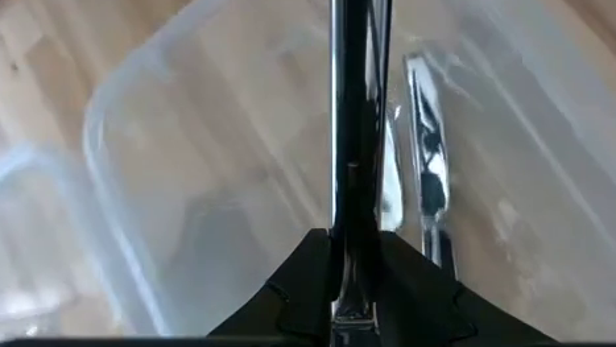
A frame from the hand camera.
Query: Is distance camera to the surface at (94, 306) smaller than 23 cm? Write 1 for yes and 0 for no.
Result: 0
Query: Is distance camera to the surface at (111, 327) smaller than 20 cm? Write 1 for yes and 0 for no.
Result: 0
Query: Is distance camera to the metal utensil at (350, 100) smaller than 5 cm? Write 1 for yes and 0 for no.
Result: 0
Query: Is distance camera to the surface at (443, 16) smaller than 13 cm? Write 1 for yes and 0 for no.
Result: 0
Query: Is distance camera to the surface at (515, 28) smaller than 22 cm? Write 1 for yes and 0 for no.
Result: 0
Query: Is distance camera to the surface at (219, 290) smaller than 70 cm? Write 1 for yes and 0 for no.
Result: 1
